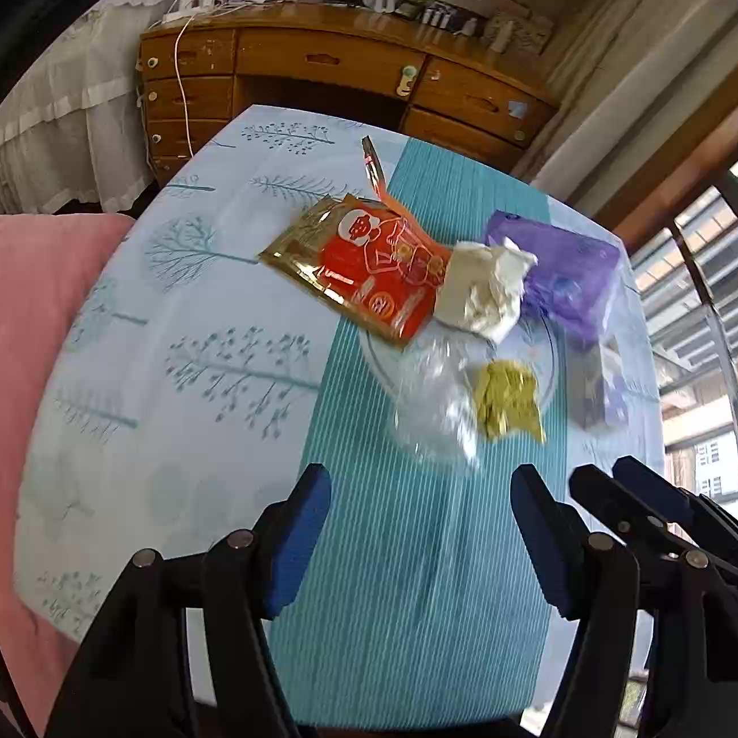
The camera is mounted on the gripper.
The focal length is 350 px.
Prompt: Between the purple plastic bag near (561, 271) and the yellow-green crumpled wrapper near (506, 399), which is further from where the shot was taken?
Response: the purple plastic bag

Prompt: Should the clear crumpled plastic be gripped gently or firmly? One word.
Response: Gently

Prompt: What's the minimum gripper opening that fits around the yellow-green crumpled wrapper near (506, 399)? No need to be exact.
Response: 2 in

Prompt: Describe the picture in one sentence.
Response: Several wrappers and packages lie on a cloth-covered table with a tree pattern, with black gripper jaws in front and a wooden desk behind.

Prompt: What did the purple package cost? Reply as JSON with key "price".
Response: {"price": "can't tell from the photo"}

